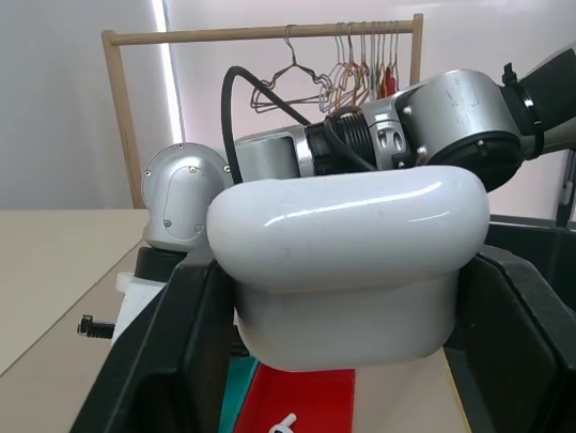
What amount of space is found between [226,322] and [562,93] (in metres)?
0.27

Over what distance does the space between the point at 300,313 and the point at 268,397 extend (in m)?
0.26

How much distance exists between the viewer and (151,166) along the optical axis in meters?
0.29

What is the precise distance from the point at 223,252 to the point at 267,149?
206mm

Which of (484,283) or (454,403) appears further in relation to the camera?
(454,403)

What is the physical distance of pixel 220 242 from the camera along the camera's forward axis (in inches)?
3.08

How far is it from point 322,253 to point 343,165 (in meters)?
0.21

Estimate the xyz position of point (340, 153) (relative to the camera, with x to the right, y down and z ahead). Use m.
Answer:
(0.034, -0.041, 0.274)

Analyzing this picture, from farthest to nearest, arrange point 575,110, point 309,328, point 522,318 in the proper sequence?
point 575,110
point 309,328
point 522,318

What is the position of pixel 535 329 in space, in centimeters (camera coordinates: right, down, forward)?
(3.8, 1.8, 6.3)

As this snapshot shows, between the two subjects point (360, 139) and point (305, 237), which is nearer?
point (305, 237)

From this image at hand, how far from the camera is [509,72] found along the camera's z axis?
0.915 ft

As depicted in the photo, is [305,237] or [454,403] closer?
[305,237]

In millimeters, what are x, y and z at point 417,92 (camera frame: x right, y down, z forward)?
(85, -81, 275)

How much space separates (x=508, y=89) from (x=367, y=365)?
0.25 metres

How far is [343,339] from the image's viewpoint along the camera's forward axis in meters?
0.09

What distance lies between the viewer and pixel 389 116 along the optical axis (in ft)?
0.92

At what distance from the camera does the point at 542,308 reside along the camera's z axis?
2.57 inches

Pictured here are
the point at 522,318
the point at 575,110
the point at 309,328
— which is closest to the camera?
the point at 522,318

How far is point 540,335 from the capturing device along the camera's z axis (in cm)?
6.2

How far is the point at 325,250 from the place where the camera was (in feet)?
0.25

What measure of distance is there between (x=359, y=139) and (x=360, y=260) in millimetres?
214

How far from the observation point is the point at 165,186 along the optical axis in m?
0.28
